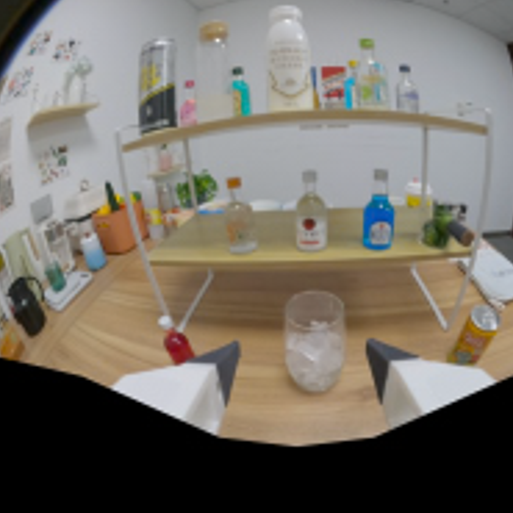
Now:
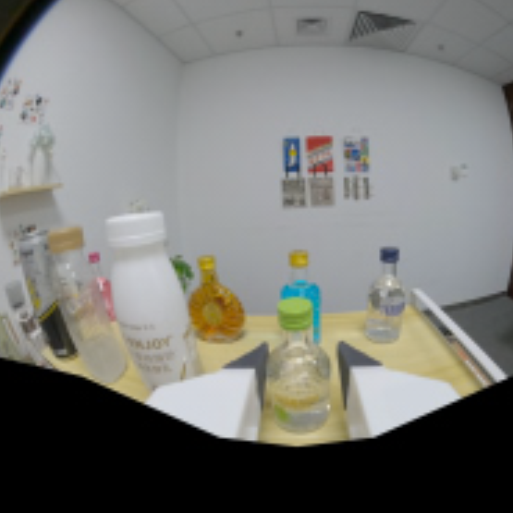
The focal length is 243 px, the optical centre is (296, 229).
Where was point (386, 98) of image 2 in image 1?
[395, 38]
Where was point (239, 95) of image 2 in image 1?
[256, 32]
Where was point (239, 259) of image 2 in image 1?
[258, 179]
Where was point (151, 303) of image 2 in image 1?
[298, 34]
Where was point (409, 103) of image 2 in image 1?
[416, 45]
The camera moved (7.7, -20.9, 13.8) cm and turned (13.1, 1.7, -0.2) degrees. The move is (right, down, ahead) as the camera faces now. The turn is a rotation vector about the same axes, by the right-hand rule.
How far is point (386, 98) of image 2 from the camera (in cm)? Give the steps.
Same point in image 1: (395, 38)
Lens distortion: too large to triangulate
Depth by eye ≈ 174.8 cm
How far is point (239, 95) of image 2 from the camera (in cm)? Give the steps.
Same point in image 1: (256, 32)
Lens distortion: too large to triangulate
Depth by eye ≈ 177.7 cm
